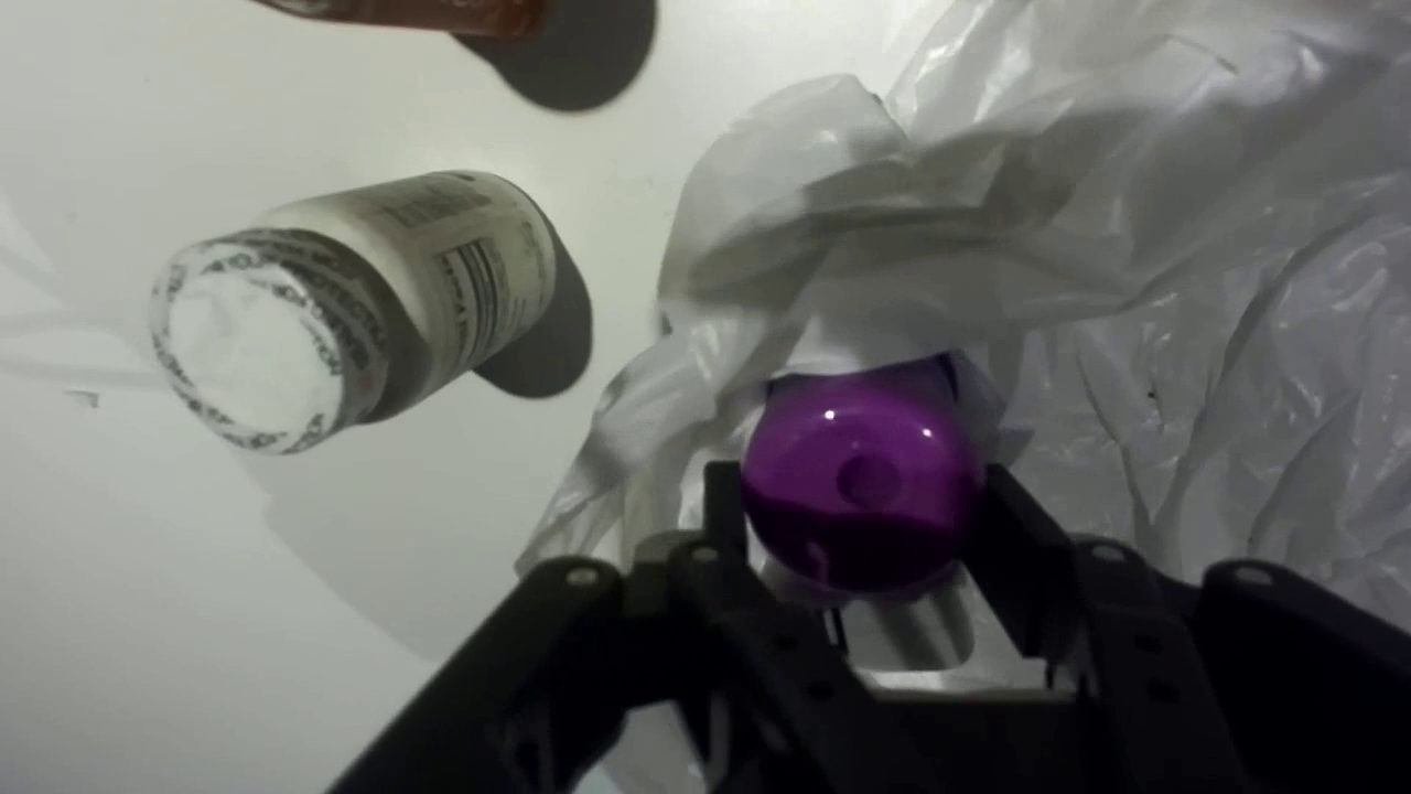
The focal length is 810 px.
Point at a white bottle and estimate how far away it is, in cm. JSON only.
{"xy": [368, 309], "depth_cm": 14.4}
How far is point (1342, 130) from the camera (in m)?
0.11
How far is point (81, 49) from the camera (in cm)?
22.6
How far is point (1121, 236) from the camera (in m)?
0.12
